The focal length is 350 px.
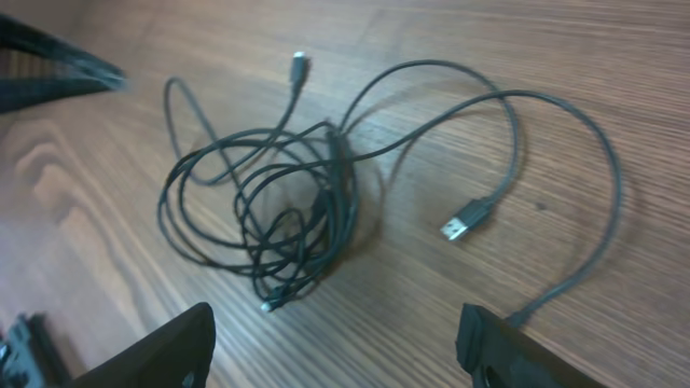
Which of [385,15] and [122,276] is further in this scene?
[122,276]

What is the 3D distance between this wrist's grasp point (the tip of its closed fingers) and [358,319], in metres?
0.149

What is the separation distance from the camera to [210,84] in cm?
38.8

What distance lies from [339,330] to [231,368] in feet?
0.318

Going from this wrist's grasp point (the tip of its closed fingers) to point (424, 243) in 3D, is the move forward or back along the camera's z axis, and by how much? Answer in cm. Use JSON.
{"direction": "forward", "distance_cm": 13.6}

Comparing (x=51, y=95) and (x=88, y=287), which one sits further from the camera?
(x=88, y=287)

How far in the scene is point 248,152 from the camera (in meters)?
0.329

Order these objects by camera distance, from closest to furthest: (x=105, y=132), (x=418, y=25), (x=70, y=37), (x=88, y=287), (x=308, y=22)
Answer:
(x=418, y=25) → (x=308, y=22) → (x=88, y=287) → (x=105, y=132) → (x=70, y=37)

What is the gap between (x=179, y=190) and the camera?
349 millimetres

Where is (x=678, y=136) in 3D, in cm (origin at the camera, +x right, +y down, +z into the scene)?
(18.2, -3.1, 18.7)

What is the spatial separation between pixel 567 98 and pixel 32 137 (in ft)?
2.390

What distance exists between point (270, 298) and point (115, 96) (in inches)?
15.56

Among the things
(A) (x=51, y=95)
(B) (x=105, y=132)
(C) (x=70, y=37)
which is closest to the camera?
(A) (x=51, y=95)

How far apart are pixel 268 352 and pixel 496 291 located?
165mm

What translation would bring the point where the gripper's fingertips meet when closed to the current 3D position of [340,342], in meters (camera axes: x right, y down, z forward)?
(-0.001, 0.066, 0.141)

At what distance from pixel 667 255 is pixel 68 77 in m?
0.341

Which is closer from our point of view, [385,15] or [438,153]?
[438,153]

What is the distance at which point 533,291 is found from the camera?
195 mm

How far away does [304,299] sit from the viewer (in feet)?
0.843

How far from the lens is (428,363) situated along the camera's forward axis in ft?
0.681

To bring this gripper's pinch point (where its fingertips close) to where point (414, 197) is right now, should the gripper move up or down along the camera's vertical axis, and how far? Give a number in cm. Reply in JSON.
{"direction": "up", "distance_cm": 3.1}

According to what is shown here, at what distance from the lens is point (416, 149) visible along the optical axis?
0.832 ft

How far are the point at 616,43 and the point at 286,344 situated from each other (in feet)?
0.967

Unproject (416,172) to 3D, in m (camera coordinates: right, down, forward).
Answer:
(0.053, -0.014, 0.248)

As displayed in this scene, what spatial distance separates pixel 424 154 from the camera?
0.249m

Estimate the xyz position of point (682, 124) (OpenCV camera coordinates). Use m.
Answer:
(0.185, -0.037, 0.188)

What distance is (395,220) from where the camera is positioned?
9.63 inches
